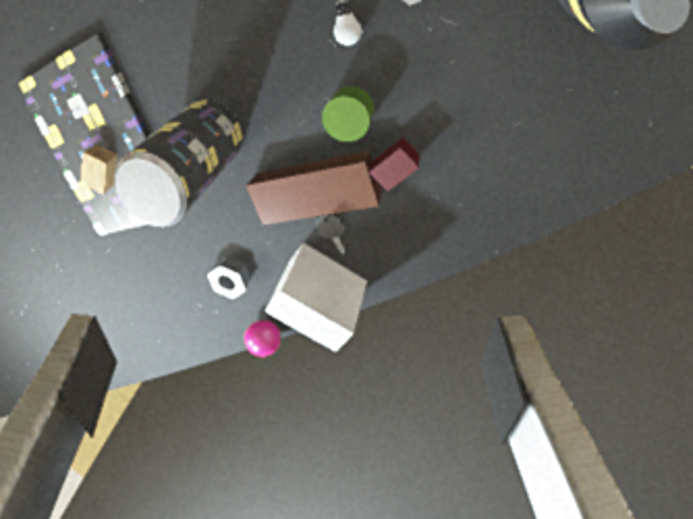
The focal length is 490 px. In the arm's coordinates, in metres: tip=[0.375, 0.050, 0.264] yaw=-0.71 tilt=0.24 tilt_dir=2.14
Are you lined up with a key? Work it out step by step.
Key: pixel (330, 229)
Spot straight below the gripper: (402, 59)
Gap right in the image ≈ -0.061 m
Gap up in the image ≈ -0.172 m
Image right, in the arm's axes = (cos(yaw), sin(yaw)) = (cos(-0.71), sin(-0.71)) = (0.758, -0.652)
Image up, in the arm's axes = (-sin(yaw), cos(yaw)) = (0.652, 0.758)
Move = gap right * image right + gap up * image up = -0.061 * (0.758, -0.652) + (-0.172) * (0.652, 0.758) = (-0.158, -0.091) m
New position = tip + move = (0.375, 0.050) + (-0.158, -0.091) = (0.217, -0.041) m
Distance to move = sqrt((-0.158)^2 + (-0.091)^2) = 0.182 m
Lined up (within 0.02 m)? 0.182 >= 0.02, so no
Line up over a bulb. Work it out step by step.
Bulb: pixel (345, 23)
Spot straight below the gripper: (402, 59)
Gap right in the image ≈ -0.044 m
Gap up in the image ≈ 0.031 m
Image right, in the arm's axes = (cos(yaw), sin(yaw)) = (cos(-0.71), sin(-0.71)) = (0.758, -0.652)
Image up, in the arm's axes = (-sin(yaw), cos(yaw)) = (0.652, 0.758)
Move = gap right * image right + gap up * image up = -0.044 * (0.758, -0.652) + 0.031 * (0.652, 0.758) = (-0.013, 0.052) m
New position = tip + move = (0.375, 0.050) + (-0.013, 0.052) = (0.362, 0.102) m
Distance to move = sqrt((-0.013)^2 + 0.052^2) = 0.054 m
Lined up to begin with (within 0.02 m)? 0.054 >= 0.02, so no
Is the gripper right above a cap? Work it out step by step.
Cap: pixel (347, 113)
Spot straight below the gripper: (402, 59)
Gap right in the image ≈ -0.040 m
Gap up in the image ≈ -0.040 m
Image right, in the arm's axes = (cos(yaw), sin(yaw)) = (cos(-0.71), sin(-0.71)) = (0.758, -0.652)
Image up, in the arm's axes = (-sin(yaw), cos(yaw)) = (0.652, 0.758)
Move = gap right * image right + gap up * image up = -0.040 * (0.758, -0.652) + (-0.040) * (0.652, 0.758) = (-0.056, -0.004) m
New position = tip + move = (0.375, 0.050) + (-0.056, -0.004) = (0.319, 0.046) m
Distance to move = sqrt((-0.056)^2 + (-0.004)^2) = 0.056 m
Lined up (within 0.02 m)? 0.056 >= 0.02, so no
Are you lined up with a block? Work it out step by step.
Block: pixel (395, 165)
Spot straight below the gripper: (402, 59)
Gap right in the image ≈ 0.001 m
Gap up in the image ≈ -0.084 m
Image right, in the arm's axes = (cos(yaw), sin(yaw)) = (cos(-0.71), sin(-0.71)) = (0.758, -0.652)
Image up, in the arm's axes = (-sin(yaw), cos(yaw)) = (0.652, 0.758)
Move = gap right * image right + gap up * image up = 0.001 * (0.758, -0.652) + (-0.084) * (0.652, 0.758) = (-0.054, -0.064) m
New position = tip + move = (0.375, 0.050) + (-0.054, -0.064) = (0.321, -0.014) m
Distance to move = sqrt((-0.054)^2 + (-0.064)^2) = 0.084 m
Lined up (within 0.02 m)? 0.084 >= 0.02, so no
